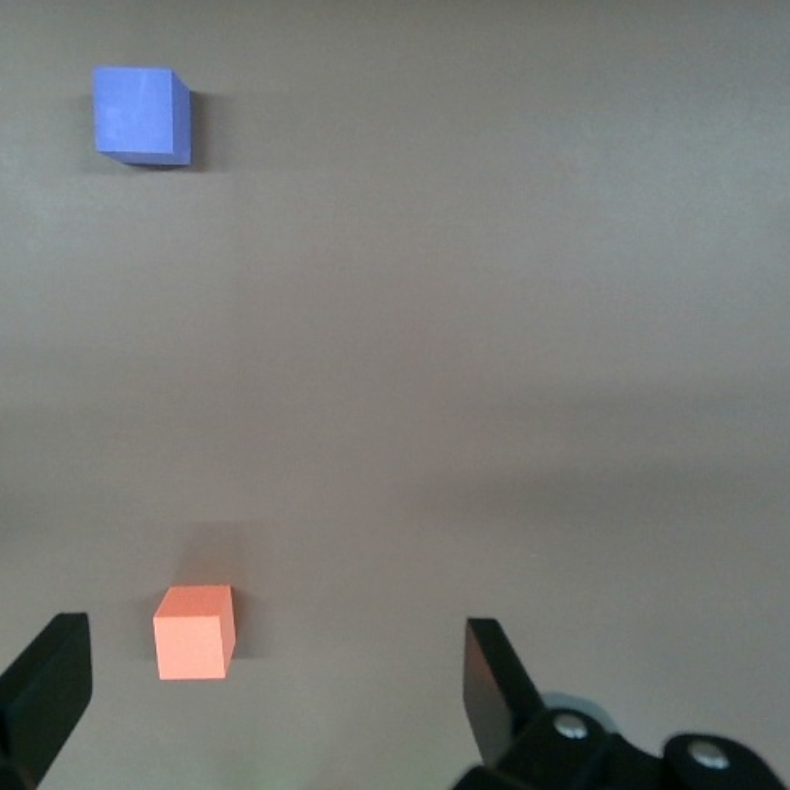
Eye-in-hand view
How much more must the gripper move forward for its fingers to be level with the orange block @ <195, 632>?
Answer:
Looks like 38.8 centimeters.
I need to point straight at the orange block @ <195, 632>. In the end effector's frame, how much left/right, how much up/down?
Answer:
Go 10.3 centimeters left and 19.8 centimeters down.
